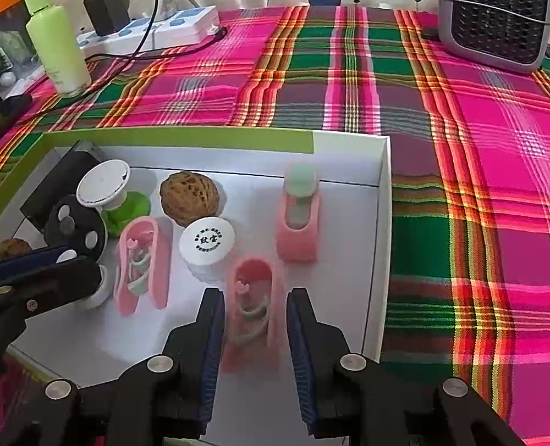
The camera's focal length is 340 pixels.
Straight-line distance, the pink clip near [252, 312] to the grey heater near [495, 4]: 317 mm.
Relative to the camera, the pink clip near [252, 312] sits at a depth of 133 mm.
Looking at the grey heater near [495, 4] and point [506, 301], the one further back is the grey heater near [495, 4].
In this image, the depth of point [499, 337] is roughly 120 mm.
Point [92, 116] has a depth from the camera of 275 mm.
For point [41, 232] versus point [447, 56], the deeper object is point [447, 56].
Relative to the camera, point [317, 27] sits at a depth of 337 mm.
Seen from the camera, point [126, 62] lies at a depth of 331 mm.
